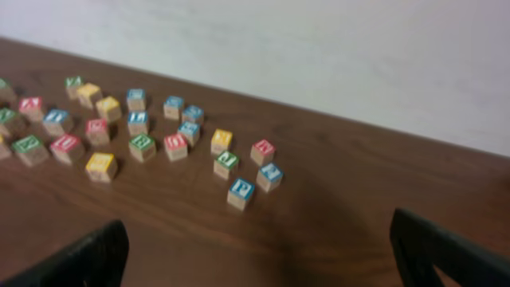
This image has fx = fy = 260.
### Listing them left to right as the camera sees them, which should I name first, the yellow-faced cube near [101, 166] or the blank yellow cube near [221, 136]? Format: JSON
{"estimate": "the yellow-faced cube"}

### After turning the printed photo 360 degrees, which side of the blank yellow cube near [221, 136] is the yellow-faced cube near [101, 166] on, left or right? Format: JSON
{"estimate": "left"}

